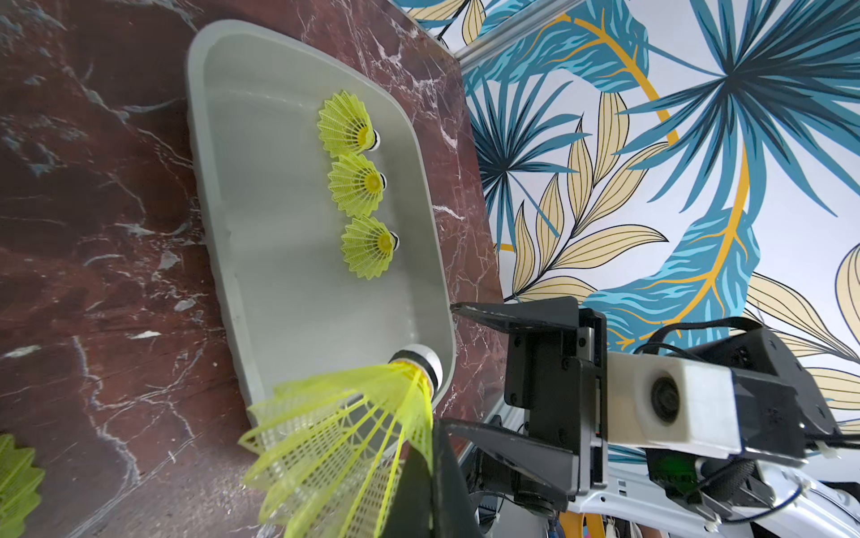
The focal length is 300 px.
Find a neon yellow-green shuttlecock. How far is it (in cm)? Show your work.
Pixel: (347, 135)
Endpoints: (319, 136), (368, 116)
Span in the image = sqrt((368 - 319)**2 + (136 - 116)**2) = 53 px
Physical span ~ 6.0 cm
Depth = focal length * physical span / span in the image = 300 * 6.0 / 53 = 34.0 cm
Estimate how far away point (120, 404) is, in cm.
18.8
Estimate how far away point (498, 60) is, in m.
0.723
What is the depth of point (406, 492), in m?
0.068
